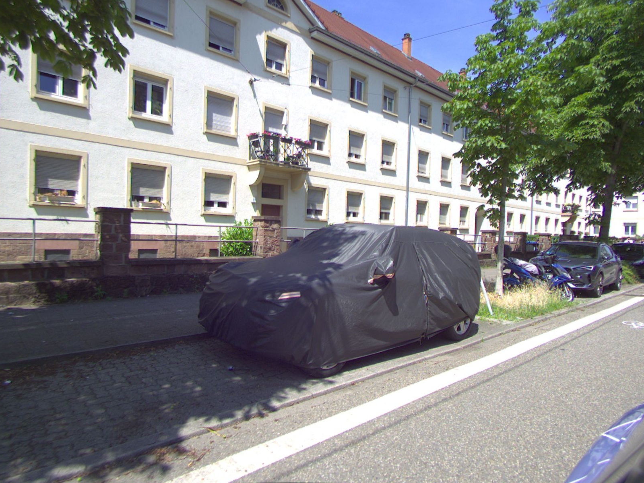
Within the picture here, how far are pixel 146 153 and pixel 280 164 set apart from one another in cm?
526

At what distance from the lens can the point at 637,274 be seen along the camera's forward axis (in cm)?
1606

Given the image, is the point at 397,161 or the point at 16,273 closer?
the point at 16,273

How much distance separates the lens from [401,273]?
501 centimetres

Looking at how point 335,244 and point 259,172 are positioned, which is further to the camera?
point 259,172

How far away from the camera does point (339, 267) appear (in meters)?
4.55

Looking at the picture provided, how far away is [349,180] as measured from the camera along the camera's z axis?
67.4ft

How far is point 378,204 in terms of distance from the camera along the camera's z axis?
72.9ft

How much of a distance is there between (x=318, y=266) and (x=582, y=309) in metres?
7.84

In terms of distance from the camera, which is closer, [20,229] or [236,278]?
[236,278]

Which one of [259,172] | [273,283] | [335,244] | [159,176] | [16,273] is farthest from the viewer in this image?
[259,172]

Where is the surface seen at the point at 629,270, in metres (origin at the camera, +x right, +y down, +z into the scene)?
(11.38, 1.02, 15.73)

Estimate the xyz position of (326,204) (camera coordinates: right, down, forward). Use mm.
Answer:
(198, -1730, 19495)

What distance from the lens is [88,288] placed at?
22.5ft

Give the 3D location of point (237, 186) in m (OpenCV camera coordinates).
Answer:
(-3.43, -2.13, 15.94)

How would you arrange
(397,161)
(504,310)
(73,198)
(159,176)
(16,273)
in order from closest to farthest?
(16,273)
(504,310)
(73,198)
(159,176)
(397,161)

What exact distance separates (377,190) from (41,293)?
17960mm

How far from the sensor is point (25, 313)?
5.58 metres

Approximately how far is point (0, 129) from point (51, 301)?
7.17 metres

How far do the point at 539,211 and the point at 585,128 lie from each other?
90.0 feet

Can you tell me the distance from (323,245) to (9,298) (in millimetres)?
5090

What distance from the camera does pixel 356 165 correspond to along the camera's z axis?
68.6 ft

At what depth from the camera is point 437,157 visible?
26301 millimetres
